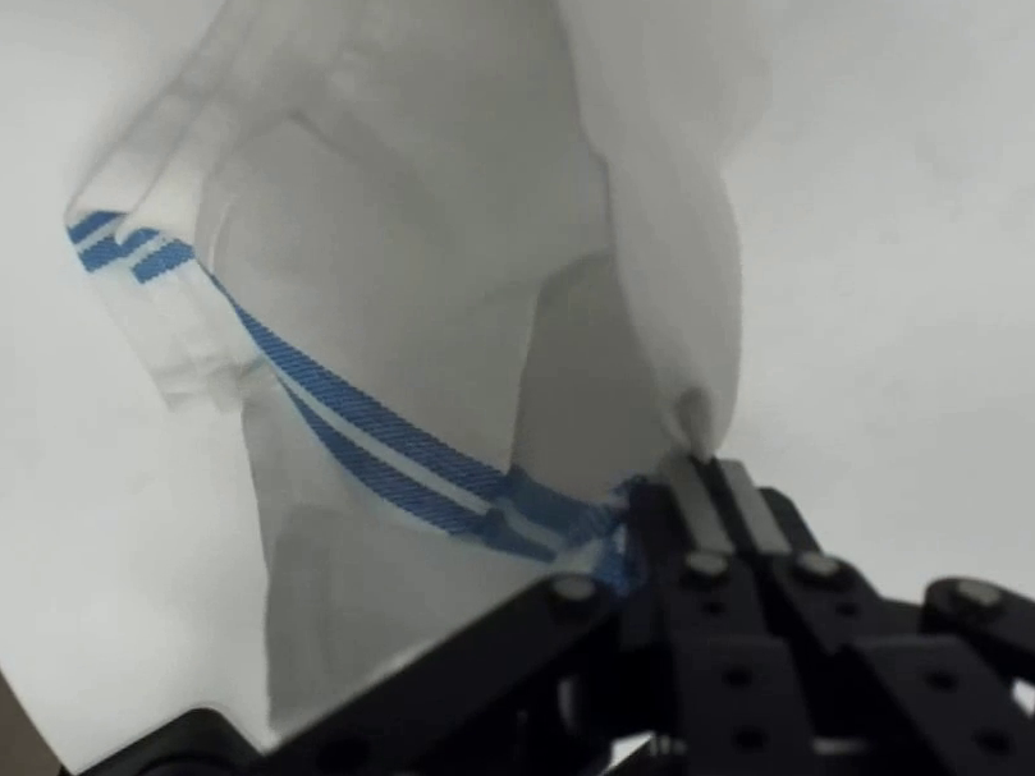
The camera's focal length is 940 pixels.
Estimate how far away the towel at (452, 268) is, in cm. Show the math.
True span ≈ 24.6 cm
Endpoints: (160, 392), (731, 151)
Apparent span = √((731 − 160)² + (392 − 151)²) = 620 px
Depth = focal length × true span ÷ apparent span = 940 × 24.6 ÷ 620 = 37.3 cm
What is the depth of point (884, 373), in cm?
41.4
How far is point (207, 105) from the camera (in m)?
0.337
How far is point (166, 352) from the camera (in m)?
0.376
